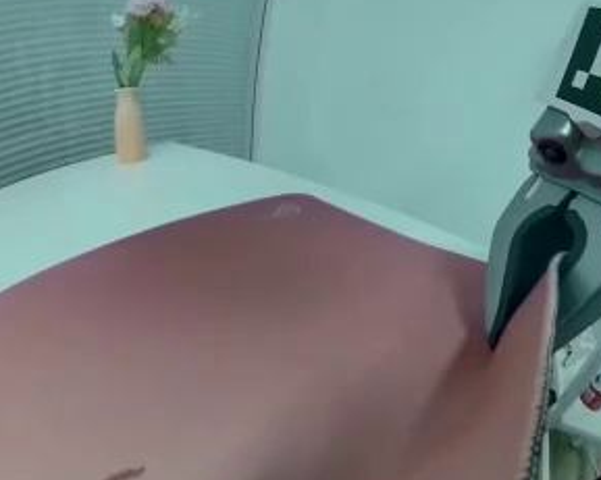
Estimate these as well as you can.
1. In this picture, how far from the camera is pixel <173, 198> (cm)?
Around 45 centimeters.
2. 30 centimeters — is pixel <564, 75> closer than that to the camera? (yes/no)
Yes
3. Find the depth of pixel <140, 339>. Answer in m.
Its depth is about 0.19 meters.
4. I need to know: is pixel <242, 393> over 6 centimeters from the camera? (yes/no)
Yes
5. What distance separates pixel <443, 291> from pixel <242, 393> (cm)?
That's roughly 16 centimeters.
